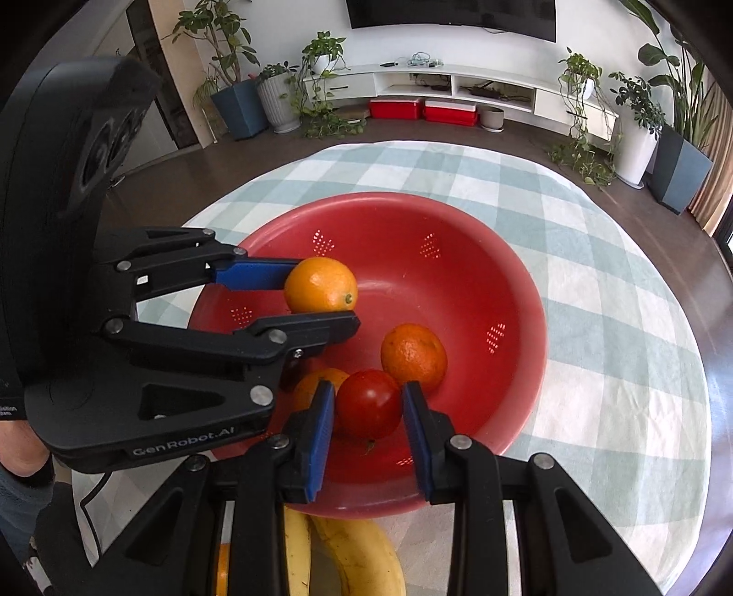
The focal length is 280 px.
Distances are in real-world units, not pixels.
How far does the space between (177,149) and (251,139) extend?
4.390 feet

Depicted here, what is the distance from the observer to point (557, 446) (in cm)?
12.7

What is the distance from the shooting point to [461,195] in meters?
0.260

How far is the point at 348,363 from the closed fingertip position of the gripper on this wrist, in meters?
0.046

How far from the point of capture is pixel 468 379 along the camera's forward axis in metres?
0.141

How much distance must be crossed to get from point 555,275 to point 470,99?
1704 mm

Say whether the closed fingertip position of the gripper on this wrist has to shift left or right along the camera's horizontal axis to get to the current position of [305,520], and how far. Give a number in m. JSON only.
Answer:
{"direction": "left", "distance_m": 0.032}

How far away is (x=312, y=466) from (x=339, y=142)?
182.5cm

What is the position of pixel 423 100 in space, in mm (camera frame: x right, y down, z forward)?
(381, -1493, 1466)

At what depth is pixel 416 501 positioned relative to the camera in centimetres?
8.4

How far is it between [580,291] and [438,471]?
20.5cm

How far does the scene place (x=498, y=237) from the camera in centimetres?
14.9

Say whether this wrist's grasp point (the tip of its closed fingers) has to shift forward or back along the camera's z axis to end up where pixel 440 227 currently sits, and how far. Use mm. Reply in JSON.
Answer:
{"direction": "forward", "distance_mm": 42}

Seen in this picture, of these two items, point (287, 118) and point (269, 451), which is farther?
point (287, 118)

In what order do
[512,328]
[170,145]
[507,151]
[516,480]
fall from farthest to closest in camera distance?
[170,145], [507,151], [512,328], [516,480]

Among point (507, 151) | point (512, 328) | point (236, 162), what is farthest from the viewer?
point (236, 162)

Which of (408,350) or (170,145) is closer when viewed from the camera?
(408,350)

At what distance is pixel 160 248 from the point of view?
0.341 feet

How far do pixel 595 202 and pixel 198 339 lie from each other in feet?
5.115

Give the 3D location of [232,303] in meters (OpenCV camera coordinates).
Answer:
(-0.084, -0.010, 0.160)

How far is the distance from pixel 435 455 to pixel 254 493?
0.158 feet

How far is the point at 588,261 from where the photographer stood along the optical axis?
0.197 m

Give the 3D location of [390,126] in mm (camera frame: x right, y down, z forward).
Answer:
(151, -1276, 1539)

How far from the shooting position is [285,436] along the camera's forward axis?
0.076 m

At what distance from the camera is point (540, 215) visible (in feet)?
0.769

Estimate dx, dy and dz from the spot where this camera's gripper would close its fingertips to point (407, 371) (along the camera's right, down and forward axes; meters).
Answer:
(0.019, -0.010, 0.008)

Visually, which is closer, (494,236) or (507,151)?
(494,236)
